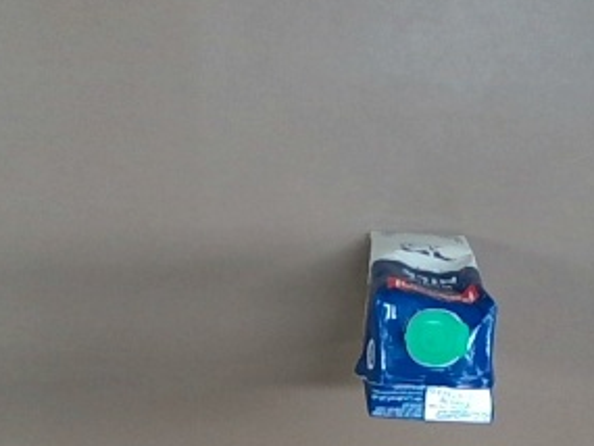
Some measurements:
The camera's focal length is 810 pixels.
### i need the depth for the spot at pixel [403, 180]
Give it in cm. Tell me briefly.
I'd say 63.6 cm.

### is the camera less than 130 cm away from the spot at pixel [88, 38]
yes

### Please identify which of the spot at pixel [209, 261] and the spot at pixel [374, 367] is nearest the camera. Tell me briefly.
That's the spot at pixel [374, 367].

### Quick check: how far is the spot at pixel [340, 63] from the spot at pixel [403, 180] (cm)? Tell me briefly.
Close to 10.1 cm.

